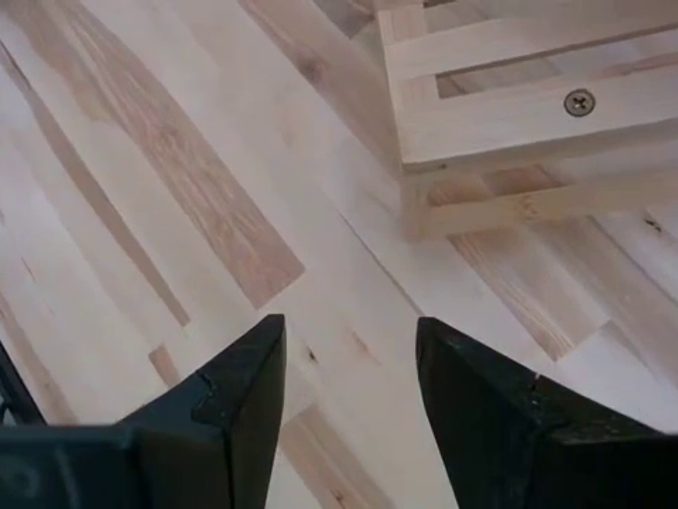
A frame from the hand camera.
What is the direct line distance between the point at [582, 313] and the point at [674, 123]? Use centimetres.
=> 17.7cm.
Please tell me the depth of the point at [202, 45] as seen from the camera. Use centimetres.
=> 35.9cm.
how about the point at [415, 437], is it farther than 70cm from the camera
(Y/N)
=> N.
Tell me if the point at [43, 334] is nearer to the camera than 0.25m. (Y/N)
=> N.
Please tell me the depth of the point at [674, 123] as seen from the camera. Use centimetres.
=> 14.6cm.
